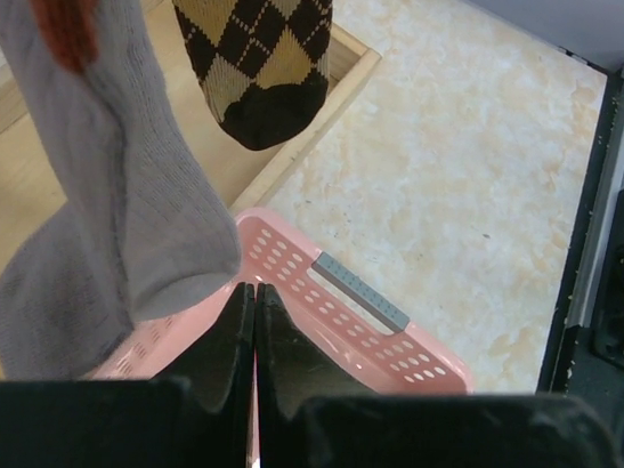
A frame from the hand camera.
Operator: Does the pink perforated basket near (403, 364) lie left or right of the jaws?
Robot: Right.
